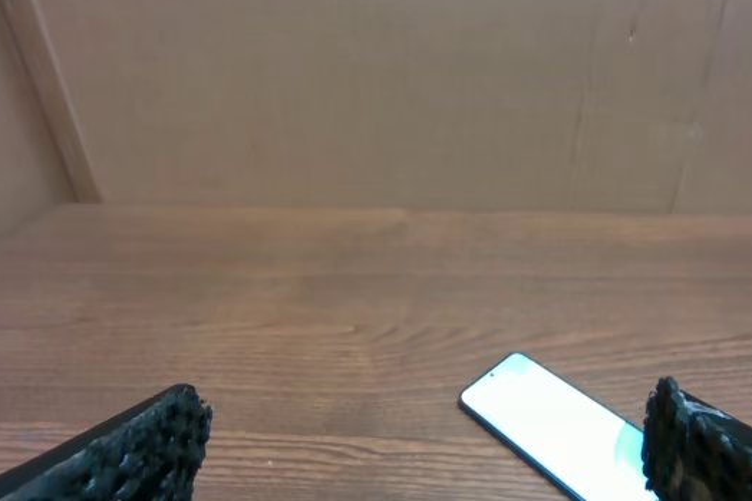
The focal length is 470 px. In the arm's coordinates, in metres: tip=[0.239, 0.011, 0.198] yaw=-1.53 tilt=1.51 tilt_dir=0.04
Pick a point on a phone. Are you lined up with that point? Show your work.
Phone: pixel (551, 421)
Spot straight below the gripper: below the picture
Gap right in the picture ~ 0.093 m
Gap up in the picture ~ 0.163 m
Picture right, in the arm's axes = (cos(yaw), sin(yaw)) = (cos(-1.53), sin(-1.53)) = (0.041, -0.999)
Picture up, in the arm's axes = (-sin(yaw), cos(yaw)) = (0.999, 0.041)
Move = gap right * picture right + gap up * picture up = 0.093 * (0.041, -0.999) + 0.163 * (0.999, 0.041) = (0.167, -0.086) m
Target = tip + move = (0.239, 0.011) + (0.167, -0.086) = (0.406, -0.075) m
Distance to move = sqrt(0.167**2 + (-0.086)**2) = 0.188 m
Lined up (within 0.02 m)? 0.188 >= 0.02, so no
